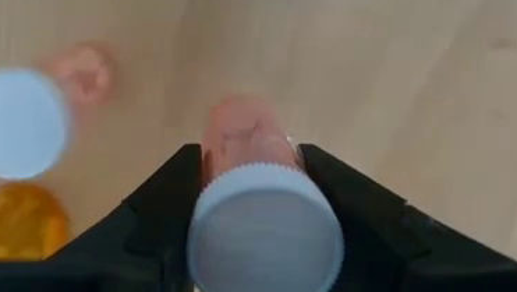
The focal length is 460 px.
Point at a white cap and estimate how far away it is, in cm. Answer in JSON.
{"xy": [11, 109], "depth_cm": 10.4}
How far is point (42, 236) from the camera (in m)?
0.16
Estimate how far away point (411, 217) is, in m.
0.07
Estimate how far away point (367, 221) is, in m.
0.07
